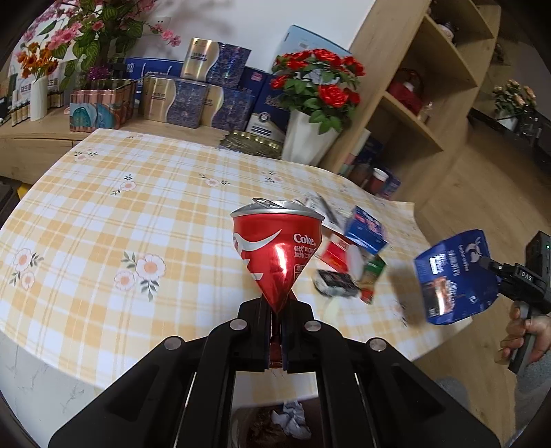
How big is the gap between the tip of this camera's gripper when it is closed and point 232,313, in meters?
0.130

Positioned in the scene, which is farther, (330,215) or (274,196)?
(274,196)

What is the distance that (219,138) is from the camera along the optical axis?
2.171 feet

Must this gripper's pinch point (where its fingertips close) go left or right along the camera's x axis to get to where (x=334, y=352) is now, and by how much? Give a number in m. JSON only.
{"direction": "right", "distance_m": 0.020}

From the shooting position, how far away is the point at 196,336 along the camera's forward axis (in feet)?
0.637

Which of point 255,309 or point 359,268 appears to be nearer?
point 255,309

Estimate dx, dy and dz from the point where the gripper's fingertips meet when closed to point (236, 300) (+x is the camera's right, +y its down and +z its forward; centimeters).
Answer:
(-4.6, 5.3, 11.7)

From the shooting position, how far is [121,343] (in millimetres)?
149

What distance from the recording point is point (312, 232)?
0.100 meters

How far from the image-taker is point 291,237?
0.094 metres

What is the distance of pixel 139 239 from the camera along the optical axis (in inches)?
9.71

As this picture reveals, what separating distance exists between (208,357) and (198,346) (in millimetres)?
14

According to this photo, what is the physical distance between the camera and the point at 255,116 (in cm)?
75.3

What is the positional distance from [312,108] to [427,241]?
75.2 cm

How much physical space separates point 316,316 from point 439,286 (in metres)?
0.203

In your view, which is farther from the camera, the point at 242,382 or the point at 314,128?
the point at 314,128

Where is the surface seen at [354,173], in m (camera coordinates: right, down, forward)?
(0.319, -0.222, 0.781)

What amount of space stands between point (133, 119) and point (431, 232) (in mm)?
1295

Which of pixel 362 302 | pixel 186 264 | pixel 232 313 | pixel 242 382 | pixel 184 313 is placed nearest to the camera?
pixel 242 382

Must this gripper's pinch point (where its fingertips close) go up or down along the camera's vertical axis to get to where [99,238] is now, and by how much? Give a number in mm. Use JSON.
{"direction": "up", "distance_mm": 22}

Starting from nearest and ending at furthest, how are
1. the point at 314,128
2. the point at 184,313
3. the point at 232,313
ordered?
1. the point at 184,313
2. the point at 232,313
3. the point at 314,128

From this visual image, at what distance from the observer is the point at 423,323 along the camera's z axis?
0.340 metres

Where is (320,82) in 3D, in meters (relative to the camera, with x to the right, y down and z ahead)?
(0.125, -0.391, 0.458)

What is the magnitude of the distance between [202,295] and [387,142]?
44.13 inches

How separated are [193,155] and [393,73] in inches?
24.24

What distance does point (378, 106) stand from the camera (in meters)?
0.813

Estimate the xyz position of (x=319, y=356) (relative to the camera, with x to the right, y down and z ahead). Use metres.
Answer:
(0.015, 0.043, 0.061)
